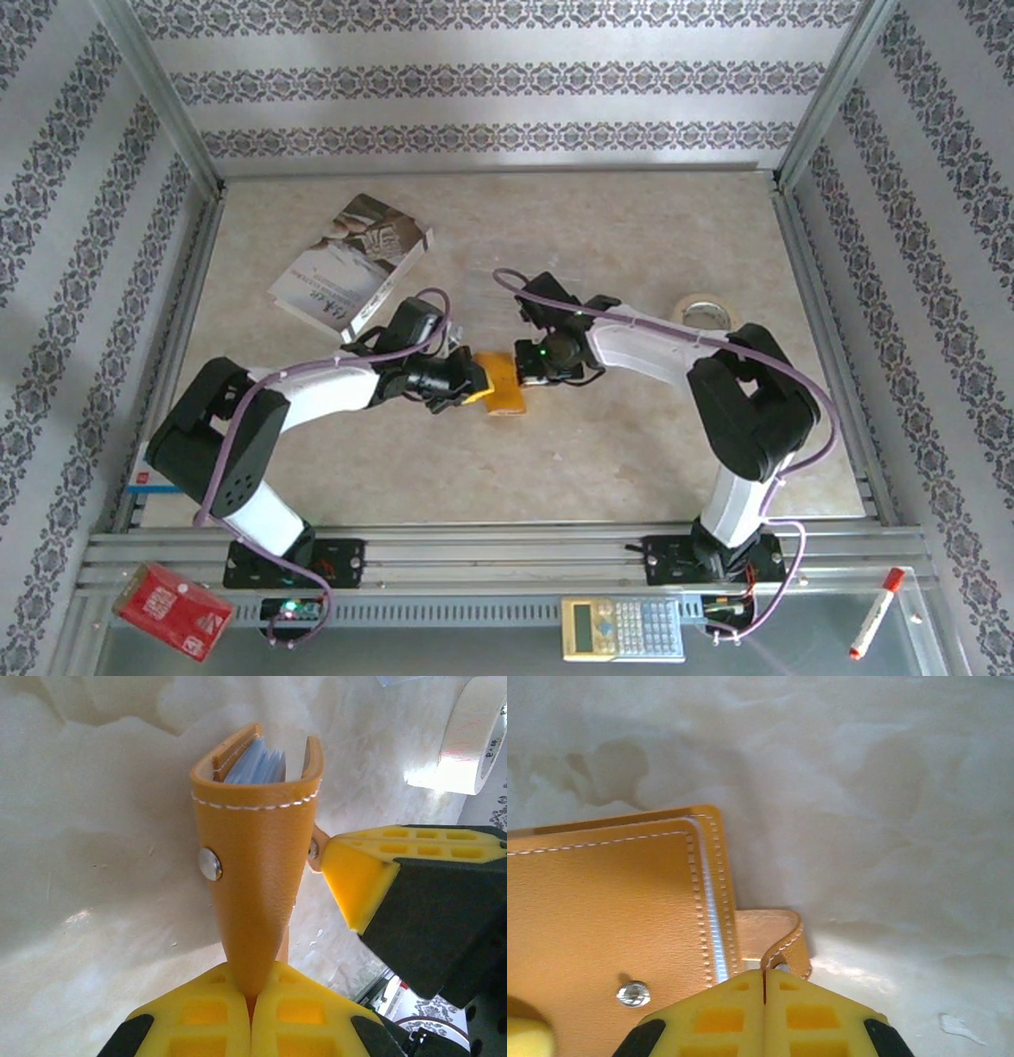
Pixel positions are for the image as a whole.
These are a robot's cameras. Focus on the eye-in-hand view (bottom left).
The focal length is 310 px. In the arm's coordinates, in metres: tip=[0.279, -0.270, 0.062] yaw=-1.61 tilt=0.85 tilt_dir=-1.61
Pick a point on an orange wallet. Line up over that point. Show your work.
Orange wallet: pixel (257, 835)
Spot straight below the gripper: (161, 921)
Gap right in the picture: about -0.009 m, ignoring height (the point only appears right of the landing spot because of the viewpoint)
Gap up in the picture: about 0.052 m
Picture right, in the arm's axes = (cos(yaw), sin(yaw)) = (cos(-1.61), sin(-1.61)) = (-0.039, -0.999)
Picture up, in the arm's axes = (-sin(yaw), cos(yaw)) = (0.999, -0.039)
Move = gap right * picture right + gap up * picture up = -0.009 * (-0.039, -0.999) + 0.052 * (0.999, -0.039) = (0.052, 0.007) m
New position = tip + move = (0.279, -0.270) + (0.052, 0.007) = (0.331, -0.263) m
Distance to move = sqrt(0.052^2 + 0.007^2) = 0.052 m
Lined up to begin with (within 0.02 m)? 0.052 >= 0.02, so no
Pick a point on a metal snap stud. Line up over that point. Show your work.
Metal snap stud: pixel (210, 864)
Spot straight below the gripper: (161, 921)
Gap right in the picture: about -0.014 m, ignoring height (the point only appears right of the landing spot because of the viewpoint)
Gap up in the picture: about 0.044 m
Picture right, in the arm's axes = (cos(yaw), sin(yaw)) = (cos(-1.61), sin(-1.61)) = (-0.039, -0.999)
Picture up, in the arm's axes = (-sin(yaw), cos(yaw)) = (0.999, -0.039)
Move = gap right * picture right + gap up * picture up = -0.014 * (-0.039, -0.999) + 0.044 * (0.999, -0.039) = (0.045, 0.012) m
New position = tip + move = (0.279, -0.270) + (0.045, 0.012) = (0.324, -0.258) m
Distance to move = sqrt(0.045^2 + 0.012^2) = 0.047 m
Lined up to begin with (within 0.02 m)? 0.047 >= 0.02, so no
